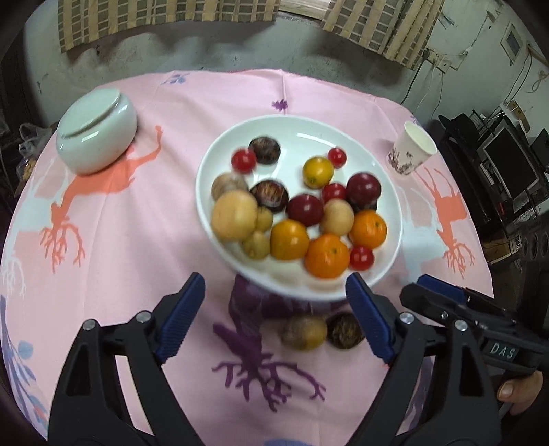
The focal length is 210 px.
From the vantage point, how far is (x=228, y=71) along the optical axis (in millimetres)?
730

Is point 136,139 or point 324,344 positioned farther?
point 136,139

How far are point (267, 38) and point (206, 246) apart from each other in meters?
0.843

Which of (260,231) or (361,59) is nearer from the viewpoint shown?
(260,231)

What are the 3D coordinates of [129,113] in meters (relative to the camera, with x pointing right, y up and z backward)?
(-0.203, 0.146, -0.216)

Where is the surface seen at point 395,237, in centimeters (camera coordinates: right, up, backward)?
(14.8, -2.3, -22.8)

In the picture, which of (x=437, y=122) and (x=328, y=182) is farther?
(x=437, y=122)

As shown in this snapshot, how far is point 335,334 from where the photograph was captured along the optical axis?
6.88 inches

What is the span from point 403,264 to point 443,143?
3.761 ft

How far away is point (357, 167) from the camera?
0.292 m

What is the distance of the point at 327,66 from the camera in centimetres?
73.7

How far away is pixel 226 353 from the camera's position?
163 mm

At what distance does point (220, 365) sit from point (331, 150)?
11.50 inches

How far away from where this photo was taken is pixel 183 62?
0.640 meters

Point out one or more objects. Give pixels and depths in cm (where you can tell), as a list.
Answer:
- lidded bowl (96, 132)
- passion fruit (264, 149): 25.3 cm
- paper cup (412, 149): 26.5 cm
- tablecloth (165, 192): 22.5 cm
- plate (391, 192): 26.2 cm

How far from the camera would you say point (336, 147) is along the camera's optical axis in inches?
10.98

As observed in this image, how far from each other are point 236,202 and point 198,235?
0.224 feet

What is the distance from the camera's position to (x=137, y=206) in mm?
205
